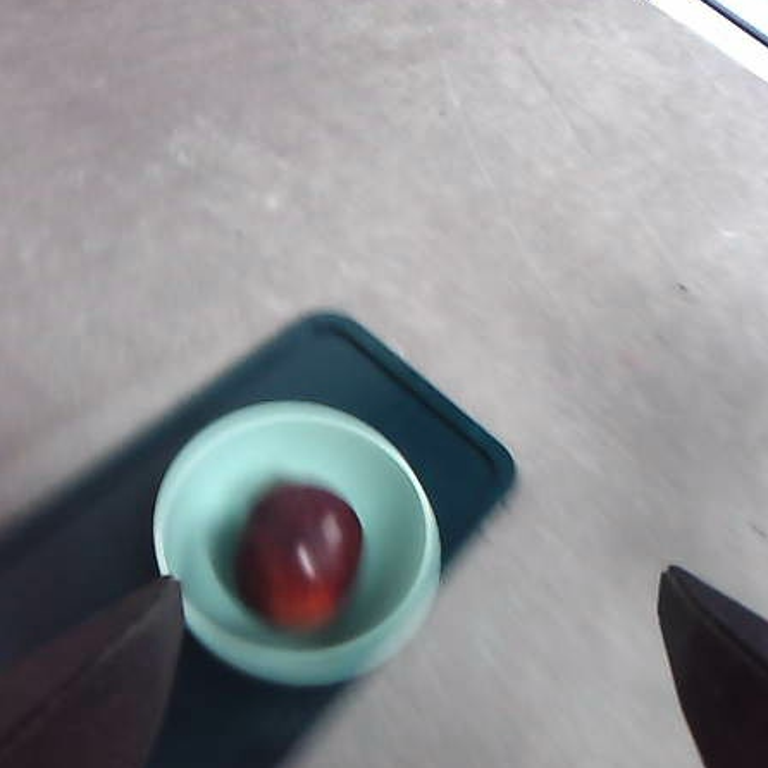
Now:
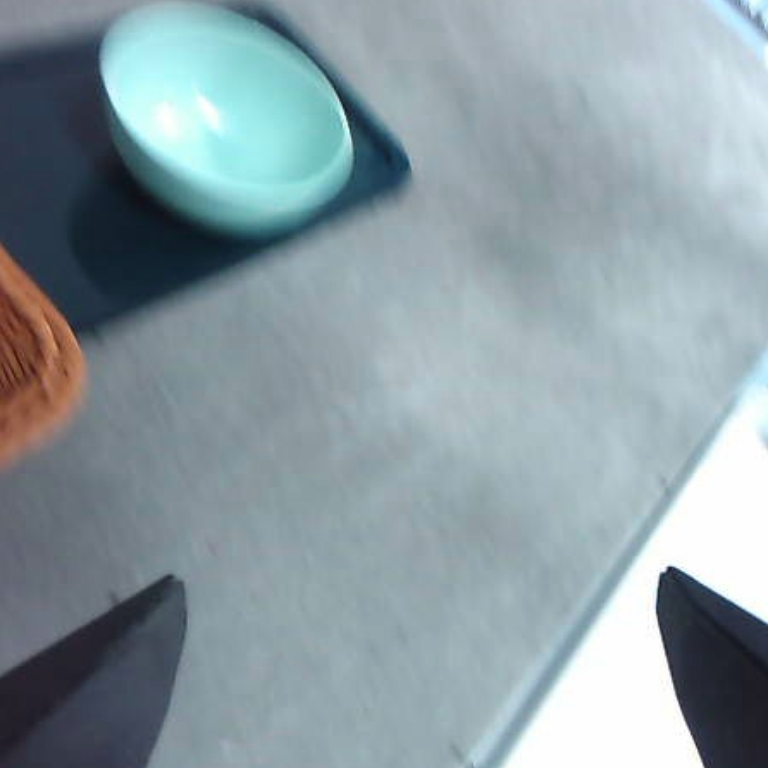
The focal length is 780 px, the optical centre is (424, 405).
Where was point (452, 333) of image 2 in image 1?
[601, 683]
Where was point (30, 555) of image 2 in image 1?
out of view
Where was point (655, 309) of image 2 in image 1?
out of view
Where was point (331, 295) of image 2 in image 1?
[459, 680]
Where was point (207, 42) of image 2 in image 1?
[283, 438]
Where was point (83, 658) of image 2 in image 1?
on the gripper
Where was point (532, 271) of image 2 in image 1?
[674, 554]
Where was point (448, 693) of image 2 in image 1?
out of view
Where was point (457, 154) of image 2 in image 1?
[561, 423]
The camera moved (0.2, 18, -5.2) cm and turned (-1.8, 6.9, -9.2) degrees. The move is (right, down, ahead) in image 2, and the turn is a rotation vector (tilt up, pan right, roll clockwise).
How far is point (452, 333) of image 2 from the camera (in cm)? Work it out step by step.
Match in image 1: (601, 683)
Lens distortion: small
Corrected for the turn = (601, 683) rotated by (1.8, -6.9, 9.2) degrees = (460, 668)
Disparity in y = 668 − 333 = 335 px
Pixels from centre = 668 − 405 = 263 px
Depth = (focal length × move down − pixels from centre × move ahead) / disparity = (780 × 18 − 263 × (-5.2)) / 335 = (14040 − (-1367.6)) / 335 = 15407.6 / 335 = 46.0 cm
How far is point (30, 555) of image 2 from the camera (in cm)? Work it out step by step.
Match in image 1: out of view, so can't triangulate
Estimated depth ≈ 30.0 cm
